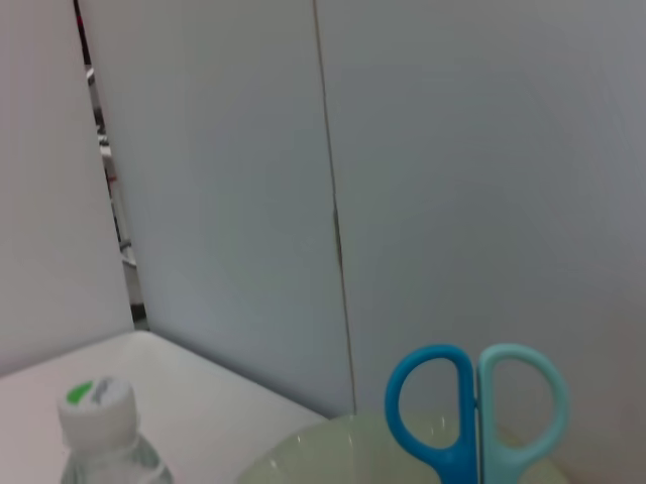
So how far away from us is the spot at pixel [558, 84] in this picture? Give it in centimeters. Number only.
33.2
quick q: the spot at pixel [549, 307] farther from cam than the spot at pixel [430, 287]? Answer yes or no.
No
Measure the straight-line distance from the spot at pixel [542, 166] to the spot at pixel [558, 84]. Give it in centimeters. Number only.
4.6
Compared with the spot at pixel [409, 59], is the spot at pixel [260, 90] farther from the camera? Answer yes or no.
Yes
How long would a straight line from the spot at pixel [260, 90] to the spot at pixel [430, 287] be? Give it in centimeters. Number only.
22.1
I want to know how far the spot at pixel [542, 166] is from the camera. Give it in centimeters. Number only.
35.2
